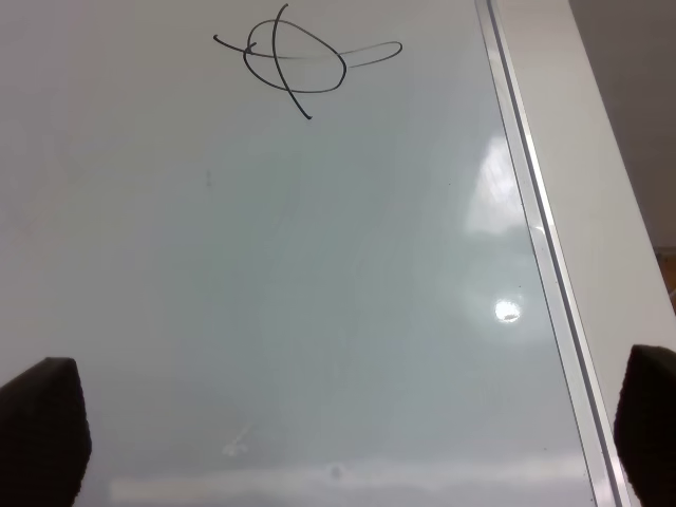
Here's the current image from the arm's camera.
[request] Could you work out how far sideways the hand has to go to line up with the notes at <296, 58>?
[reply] left: 1.3 inches
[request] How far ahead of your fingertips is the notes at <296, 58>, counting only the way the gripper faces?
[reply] 16.9 inches
